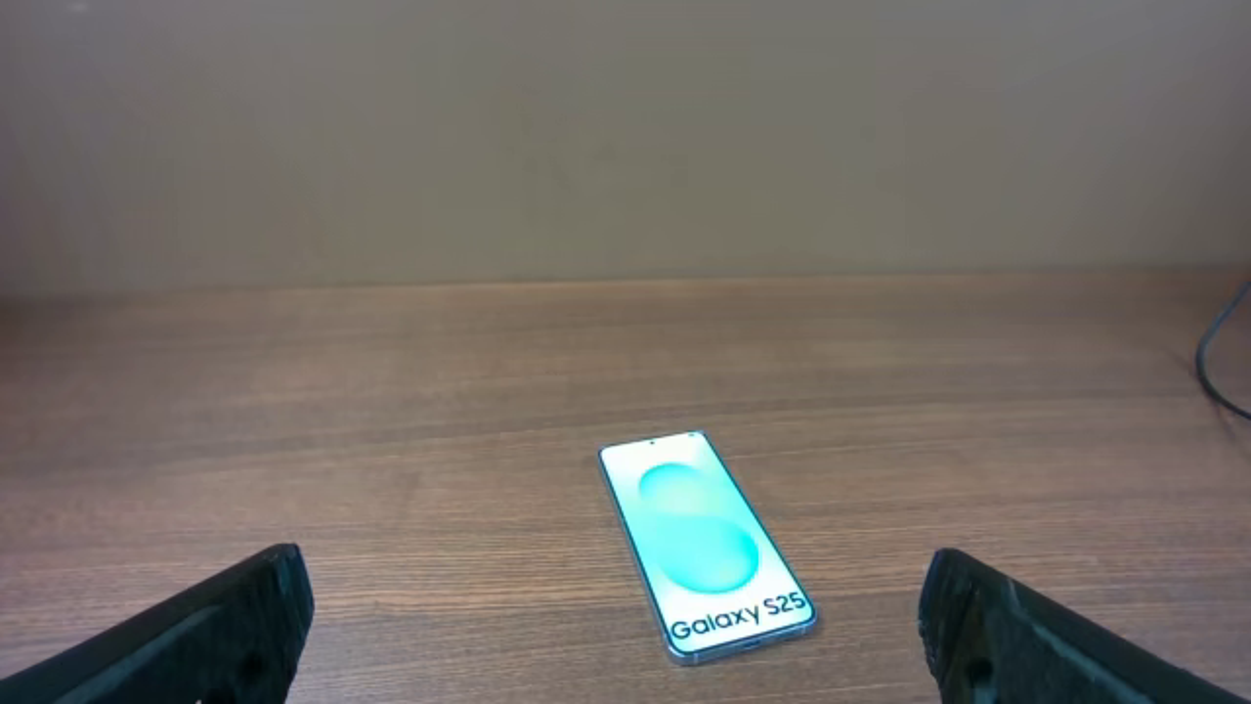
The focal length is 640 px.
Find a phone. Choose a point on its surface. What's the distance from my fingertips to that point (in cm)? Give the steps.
Where the fingertips would meet: at (620, 579), depth ≈ 9.5 cm
Phone: at (732, 605), depth ≈ 28.5 cm
Ahead = object depth - fingertip depth = 28.5 - 9.5 = 19.0 cm
Right of the fingertips ≈ 4.8 cm
Down from the fingertips ≈ 7.9 cm
Straight-line distance = sqrt(ahead^2 + right^2 + down^2) = sqrt(19.0^2 + 4.8^2 + 7.9^2) = 21.1 cm
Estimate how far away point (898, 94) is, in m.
0.563
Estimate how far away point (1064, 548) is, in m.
0.325
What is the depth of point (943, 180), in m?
0.608
